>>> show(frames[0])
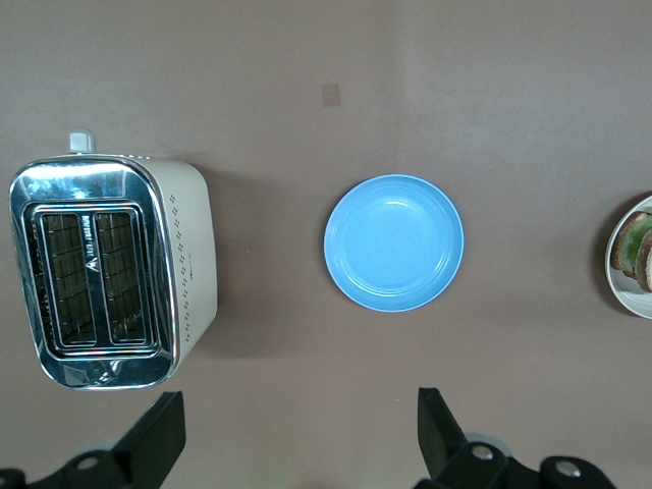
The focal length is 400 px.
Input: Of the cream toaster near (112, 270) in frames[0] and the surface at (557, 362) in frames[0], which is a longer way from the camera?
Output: the surface at (557, 362) in frames[0]
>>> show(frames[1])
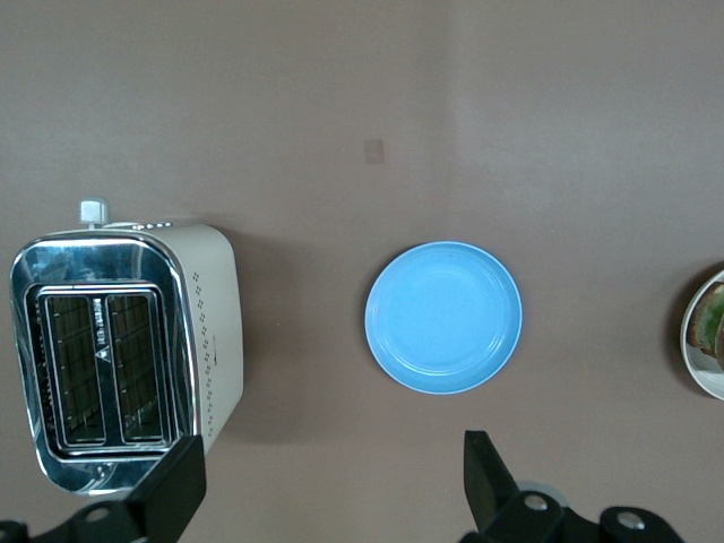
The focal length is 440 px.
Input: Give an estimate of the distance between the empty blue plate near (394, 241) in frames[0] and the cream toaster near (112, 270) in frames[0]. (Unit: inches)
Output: 14.3 inches
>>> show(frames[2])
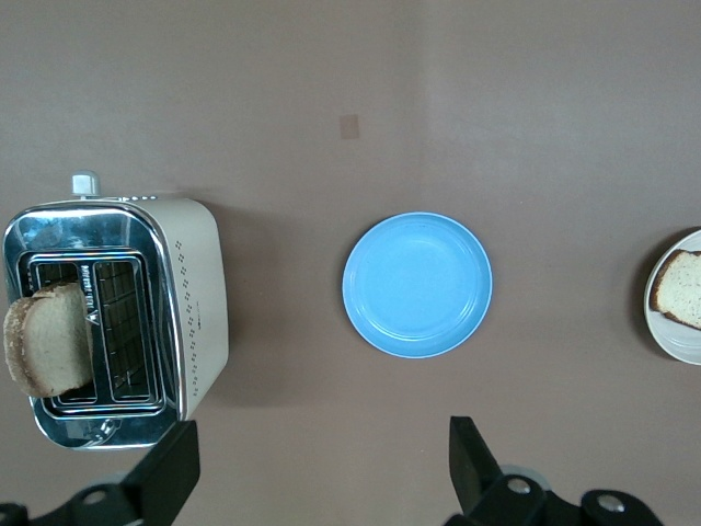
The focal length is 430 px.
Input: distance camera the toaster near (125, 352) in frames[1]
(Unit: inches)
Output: 15.6 inches
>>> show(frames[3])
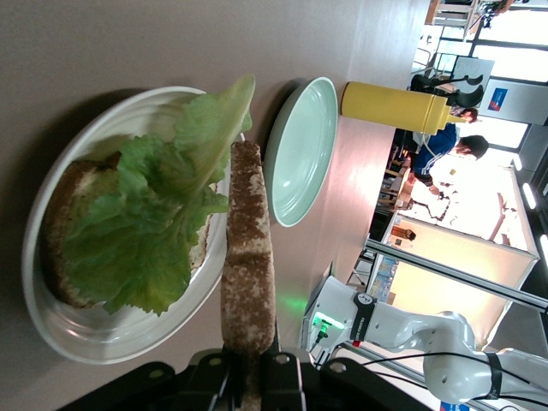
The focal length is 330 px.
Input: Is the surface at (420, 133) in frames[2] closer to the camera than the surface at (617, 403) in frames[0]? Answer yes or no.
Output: yes
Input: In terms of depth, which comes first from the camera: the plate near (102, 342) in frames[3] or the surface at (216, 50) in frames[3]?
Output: the plate near (102, 342) in frames[3]
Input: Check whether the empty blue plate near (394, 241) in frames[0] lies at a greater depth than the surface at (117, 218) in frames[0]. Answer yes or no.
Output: yes
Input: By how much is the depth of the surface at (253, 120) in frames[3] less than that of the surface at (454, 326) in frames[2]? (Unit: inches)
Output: 9.3 inches
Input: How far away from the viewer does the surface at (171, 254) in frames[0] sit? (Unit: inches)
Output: 15.9 inches
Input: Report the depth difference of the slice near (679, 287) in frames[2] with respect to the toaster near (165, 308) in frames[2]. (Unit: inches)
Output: 7.1 inches
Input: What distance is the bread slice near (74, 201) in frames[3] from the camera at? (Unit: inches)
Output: 7.0 inches
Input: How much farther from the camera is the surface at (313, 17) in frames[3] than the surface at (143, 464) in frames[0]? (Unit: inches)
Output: 11.1 inches
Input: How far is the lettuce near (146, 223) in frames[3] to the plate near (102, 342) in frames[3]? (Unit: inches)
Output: 3.8 inches
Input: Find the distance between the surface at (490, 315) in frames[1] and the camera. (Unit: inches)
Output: 22.3 inches
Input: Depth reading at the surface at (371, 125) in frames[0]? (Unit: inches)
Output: 21.6 inches
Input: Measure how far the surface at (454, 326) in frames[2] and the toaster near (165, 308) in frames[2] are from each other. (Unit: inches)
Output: 14.5 inches
